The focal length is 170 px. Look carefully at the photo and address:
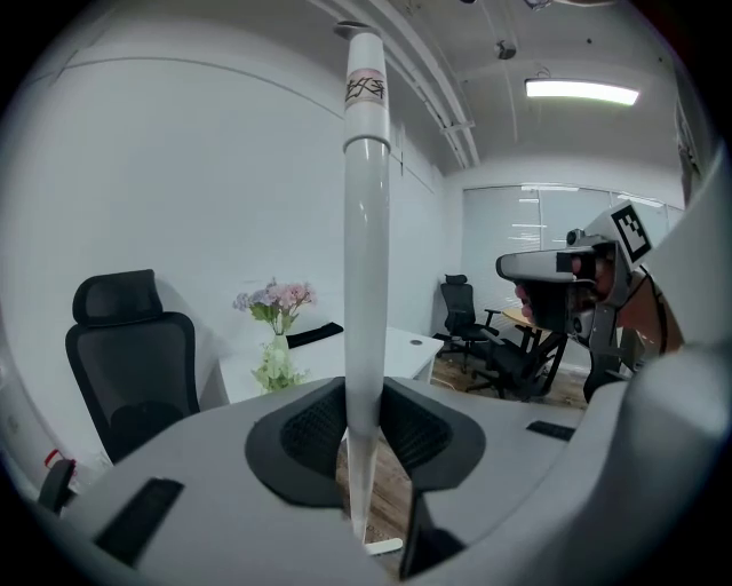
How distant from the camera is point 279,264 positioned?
0.731 m

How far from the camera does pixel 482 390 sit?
1295 mm

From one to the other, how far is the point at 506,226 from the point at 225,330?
112.05 inches

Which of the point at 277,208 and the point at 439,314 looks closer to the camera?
the point at 277,208

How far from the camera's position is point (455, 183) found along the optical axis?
208.6 cm

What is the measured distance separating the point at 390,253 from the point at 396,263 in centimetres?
12.4

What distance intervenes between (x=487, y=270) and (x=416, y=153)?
66.18 inches

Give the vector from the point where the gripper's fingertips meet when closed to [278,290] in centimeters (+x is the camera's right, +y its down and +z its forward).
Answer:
(-27.7, -6.5, 41.1)

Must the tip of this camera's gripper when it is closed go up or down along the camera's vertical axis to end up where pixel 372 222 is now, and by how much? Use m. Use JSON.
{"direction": "up", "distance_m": 0.088}

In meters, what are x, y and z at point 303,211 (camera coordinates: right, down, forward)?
(-0.288, -0.404, 0.772)

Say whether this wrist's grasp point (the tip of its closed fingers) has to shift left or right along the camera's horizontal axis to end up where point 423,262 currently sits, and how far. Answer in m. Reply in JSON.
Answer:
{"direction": "right", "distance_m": 0.662}

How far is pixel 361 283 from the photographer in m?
0.081

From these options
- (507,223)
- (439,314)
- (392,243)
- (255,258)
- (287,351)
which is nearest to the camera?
(287,351)

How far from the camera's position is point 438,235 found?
2.076m

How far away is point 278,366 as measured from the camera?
1.442ft

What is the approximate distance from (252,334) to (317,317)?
346 millimetres

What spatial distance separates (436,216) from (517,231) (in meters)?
1.076

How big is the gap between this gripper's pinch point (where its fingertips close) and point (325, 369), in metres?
0.533

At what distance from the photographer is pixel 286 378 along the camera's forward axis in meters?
0.438

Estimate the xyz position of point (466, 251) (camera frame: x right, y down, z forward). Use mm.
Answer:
(1439, -594, 2160)

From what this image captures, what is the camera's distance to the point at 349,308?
8.5 centimetres

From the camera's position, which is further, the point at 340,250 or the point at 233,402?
the point at 340,250

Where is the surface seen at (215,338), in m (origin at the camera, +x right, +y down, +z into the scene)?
(-0.589, 0.179, 0.558)

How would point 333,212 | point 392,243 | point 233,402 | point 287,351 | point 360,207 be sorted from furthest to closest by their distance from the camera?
point 392,243 > point 333,212 > point 287,351 > point 233,402 > point 360,207

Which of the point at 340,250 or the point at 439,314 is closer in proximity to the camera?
the point at 340,250

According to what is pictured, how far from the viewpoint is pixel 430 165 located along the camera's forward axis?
1.773m

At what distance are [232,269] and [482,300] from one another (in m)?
2.604
